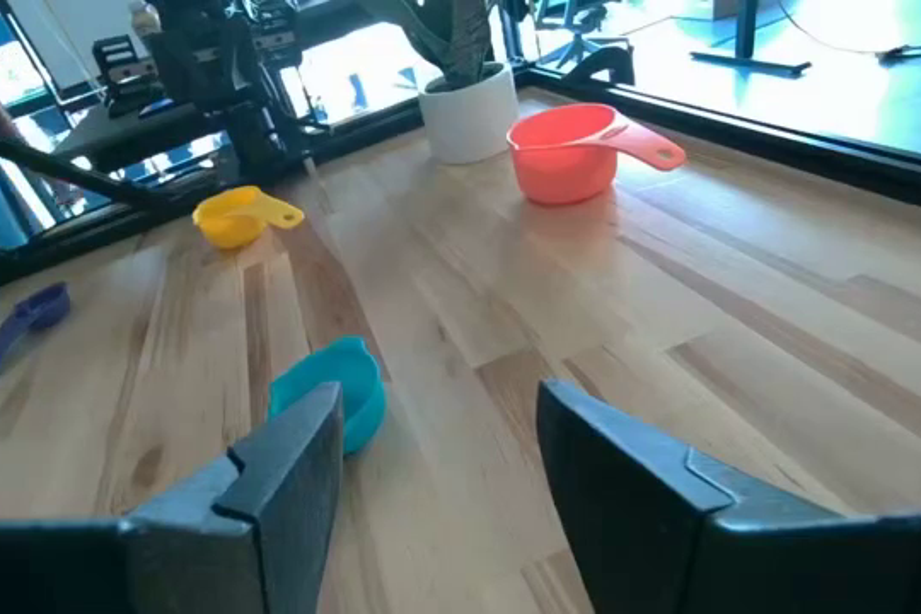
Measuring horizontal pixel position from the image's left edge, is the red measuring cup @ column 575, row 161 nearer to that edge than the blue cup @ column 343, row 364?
No.
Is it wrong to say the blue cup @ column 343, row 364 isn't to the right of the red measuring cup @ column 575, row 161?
No.
